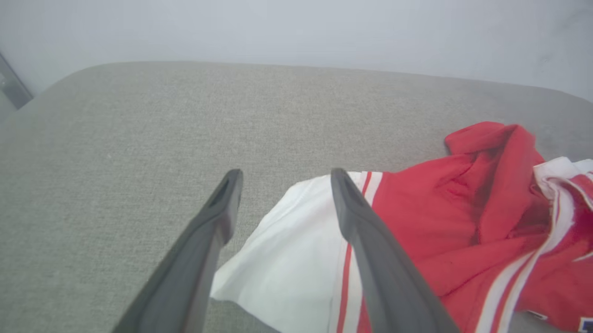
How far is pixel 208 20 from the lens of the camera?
1.641ft

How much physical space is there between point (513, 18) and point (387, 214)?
0.684 metres

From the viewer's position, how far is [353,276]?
162 millimetres

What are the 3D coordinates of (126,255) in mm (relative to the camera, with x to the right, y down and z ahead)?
(-125, 72, 165)

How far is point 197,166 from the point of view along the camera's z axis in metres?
0.221

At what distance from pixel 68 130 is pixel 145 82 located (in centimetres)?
12.2

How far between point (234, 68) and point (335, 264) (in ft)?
1.126

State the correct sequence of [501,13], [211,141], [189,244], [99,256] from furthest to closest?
[501,13]
[211,141]
[99,256]
[189,244]

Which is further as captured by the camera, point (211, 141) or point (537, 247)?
point (211, 141)

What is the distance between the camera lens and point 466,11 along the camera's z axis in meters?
0.505

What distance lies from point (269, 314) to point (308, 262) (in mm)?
42

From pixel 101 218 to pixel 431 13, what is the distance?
0.694 metres

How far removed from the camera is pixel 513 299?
0.420ft

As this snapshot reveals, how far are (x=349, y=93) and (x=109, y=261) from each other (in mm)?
332

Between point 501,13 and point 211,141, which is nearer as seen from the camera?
point 211,141

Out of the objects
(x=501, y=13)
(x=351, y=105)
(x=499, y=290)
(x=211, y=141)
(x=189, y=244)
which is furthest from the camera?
(x=501, y=13)

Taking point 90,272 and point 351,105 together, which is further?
point 351,105

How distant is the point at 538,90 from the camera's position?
0.447 m

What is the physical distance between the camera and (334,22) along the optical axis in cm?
51.5

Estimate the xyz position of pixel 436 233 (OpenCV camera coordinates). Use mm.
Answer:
(113, 59, 178)

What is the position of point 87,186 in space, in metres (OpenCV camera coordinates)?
(-0.187, 0.025, 0.199)

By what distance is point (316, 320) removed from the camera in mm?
149

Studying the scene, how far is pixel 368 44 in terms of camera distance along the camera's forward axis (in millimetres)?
552
